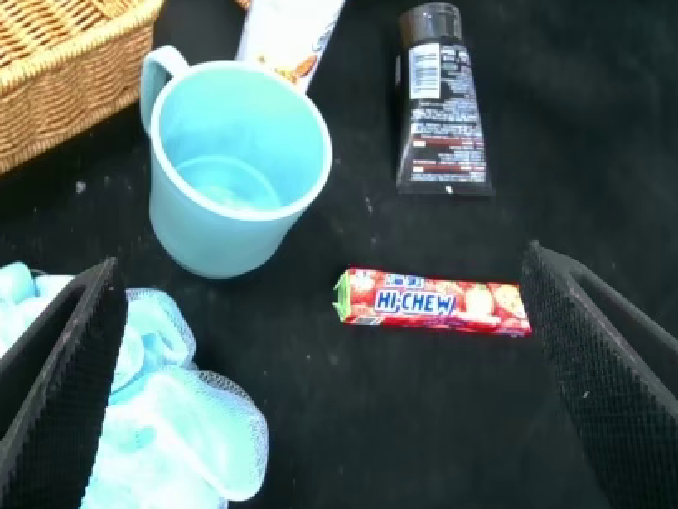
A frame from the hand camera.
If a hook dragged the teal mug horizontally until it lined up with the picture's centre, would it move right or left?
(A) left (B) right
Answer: (B)
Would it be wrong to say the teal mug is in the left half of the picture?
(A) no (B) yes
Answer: (A)
